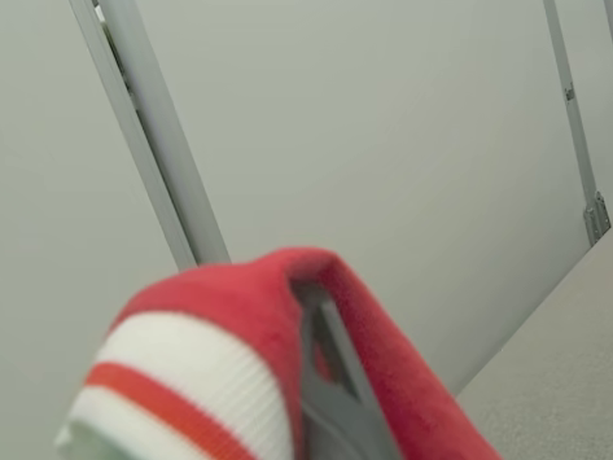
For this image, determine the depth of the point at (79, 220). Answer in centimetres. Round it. Its depth is about 64 centimetres.
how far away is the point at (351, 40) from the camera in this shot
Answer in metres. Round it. The camera is 0.84 metres from the point at (351, 40).
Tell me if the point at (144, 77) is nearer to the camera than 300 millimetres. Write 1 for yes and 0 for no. 0
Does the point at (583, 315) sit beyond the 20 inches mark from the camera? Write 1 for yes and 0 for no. 1
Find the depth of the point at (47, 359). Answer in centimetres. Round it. About 61 centimetres.
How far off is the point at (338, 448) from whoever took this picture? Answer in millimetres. Its depth is about 70 millimetres.
